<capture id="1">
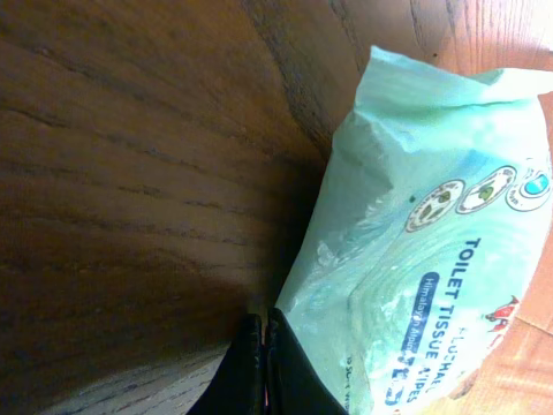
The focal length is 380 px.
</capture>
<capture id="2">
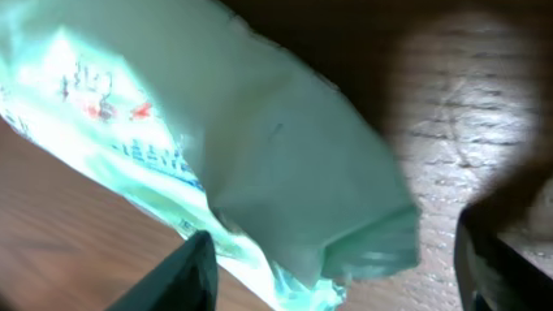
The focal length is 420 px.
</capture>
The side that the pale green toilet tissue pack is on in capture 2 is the left.
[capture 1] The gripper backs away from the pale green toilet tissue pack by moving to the left.
